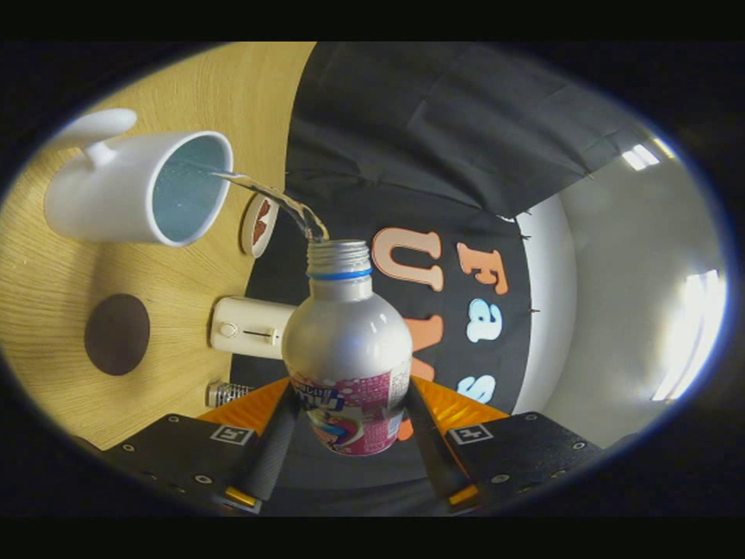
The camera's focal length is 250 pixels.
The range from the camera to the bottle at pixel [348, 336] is 10.3 cm.
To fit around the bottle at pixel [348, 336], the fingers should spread 6.1 cm.
